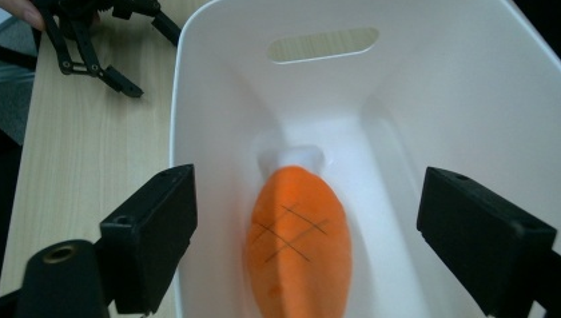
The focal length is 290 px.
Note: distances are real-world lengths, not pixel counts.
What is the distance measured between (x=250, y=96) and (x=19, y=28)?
1.550 m

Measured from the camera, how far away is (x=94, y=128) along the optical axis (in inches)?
12.14

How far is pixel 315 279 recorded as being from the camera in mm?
189

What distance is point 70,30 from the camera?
27.7cm

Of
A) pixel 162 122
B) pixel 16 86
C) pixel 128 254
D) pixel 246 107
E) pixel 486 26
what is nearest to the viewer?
pixel 128 254

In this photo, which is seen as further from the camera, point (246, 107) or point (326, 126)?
point (326, 126)

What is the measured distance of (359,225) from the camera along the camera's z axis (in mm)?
260

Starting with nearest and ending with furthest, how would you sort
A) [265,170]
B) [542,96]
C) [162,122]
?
[542,96]
[265,170]
[162,122]

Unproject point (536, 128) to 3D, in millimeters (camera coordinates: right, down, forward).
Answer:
(146, -17, 165)

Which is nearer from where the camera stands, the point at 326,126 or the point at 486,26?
the point at 486,26

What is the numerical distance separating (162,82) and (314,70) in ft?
0.615

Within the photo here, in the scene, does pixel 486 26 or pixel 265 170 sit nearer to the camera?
pixel 486 26

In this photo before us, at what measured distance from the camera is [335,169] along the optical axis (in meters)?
0.282

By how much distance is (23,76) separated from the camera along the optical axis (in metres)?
1.147

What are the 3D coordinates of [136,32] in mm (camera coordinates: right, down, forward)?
(-182, -161, 365)

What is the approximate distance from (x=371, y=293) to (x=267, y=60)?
8.09 inches

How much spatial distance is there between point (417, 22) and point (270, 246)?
195 mm

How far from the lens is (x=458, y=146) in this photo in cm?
22.5

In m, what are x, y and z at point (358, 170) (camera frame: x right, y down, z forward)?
(0.076, 0.011, 0.281)

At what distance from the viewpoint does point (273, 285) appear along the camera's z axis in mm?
189

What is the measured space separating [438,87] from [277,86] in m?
0.132

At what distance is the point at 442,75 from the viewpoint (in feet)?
0.741

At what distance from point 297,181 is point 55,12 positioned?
278mm
